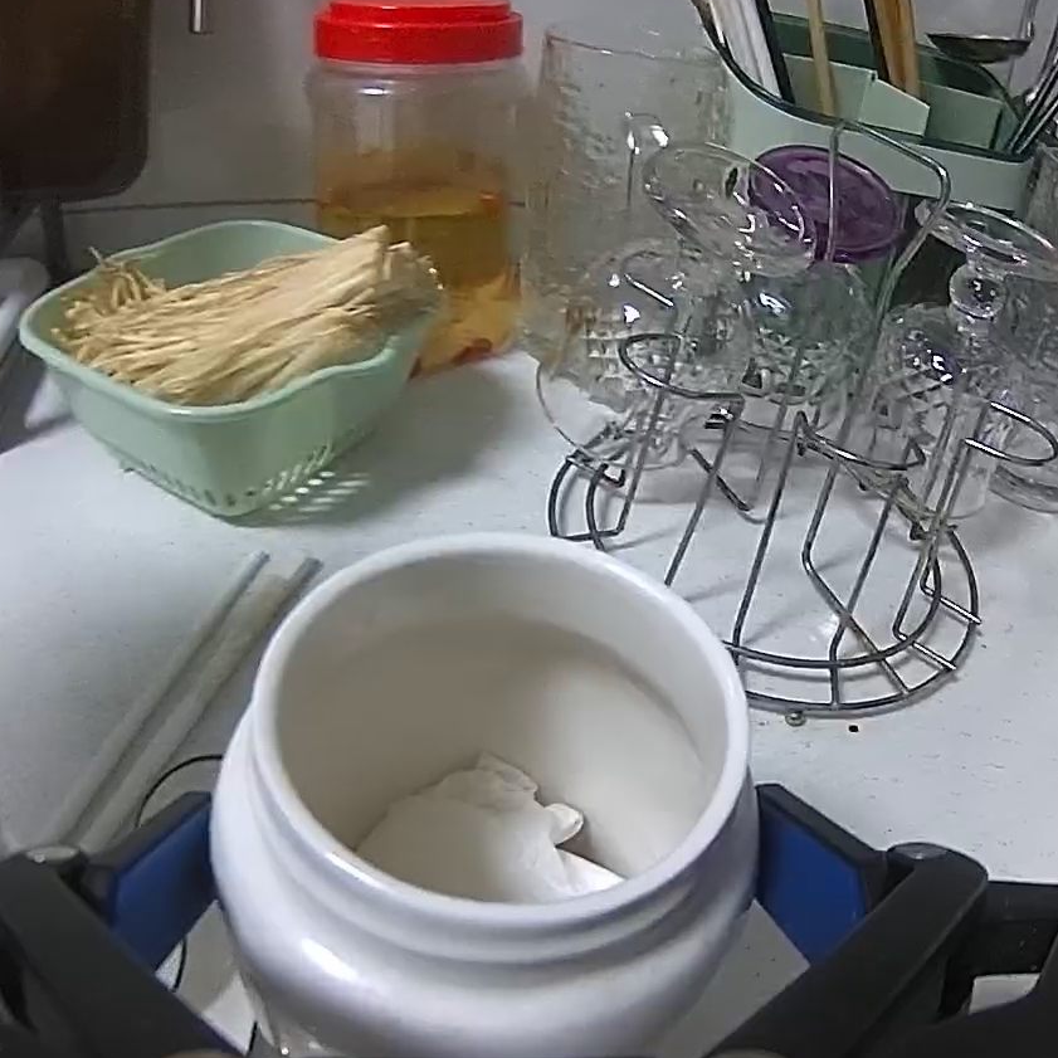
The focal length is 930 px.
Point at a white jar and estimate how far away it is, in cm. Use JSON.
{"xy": [438, 653], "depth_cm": 13.9}
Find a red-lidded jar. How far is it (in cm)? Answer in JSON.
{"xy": [417, 86], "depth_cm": 33.9}
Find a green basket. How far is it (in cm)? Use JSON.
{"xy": [228, 461], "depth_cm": 29.9}
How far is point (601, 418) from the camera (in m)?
0.40
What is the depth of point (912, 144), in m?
0.34
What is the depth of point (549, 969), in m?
0.09
